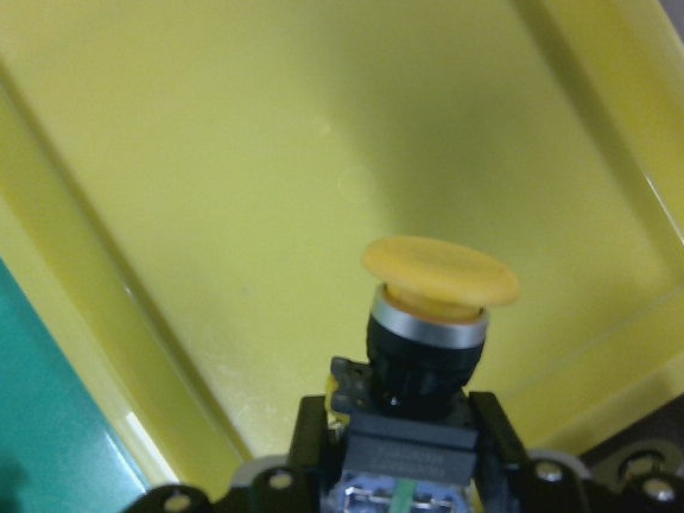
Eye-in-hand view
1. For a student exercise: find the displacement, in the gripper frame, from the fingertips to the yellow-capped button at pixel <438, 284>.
right by 0.8 centimeters; up by 4.7 centimeters; back by 2.4 centimeters
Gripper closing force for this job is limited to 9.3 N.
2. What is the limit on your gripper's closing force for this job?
My closing force is limited to 9.3 N.
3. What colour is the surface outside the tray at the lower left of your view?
Teal green
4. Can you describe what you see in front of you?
My black gripper is holding a push button with a yellow-orange mushroom-shaped cap, a silver ring and a black body. Behind it is a yellow tray with raised edges that looks empty. A teal-green surface shows at the lower left.
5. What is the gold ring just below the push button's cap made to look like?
The ring is silver, not gold.
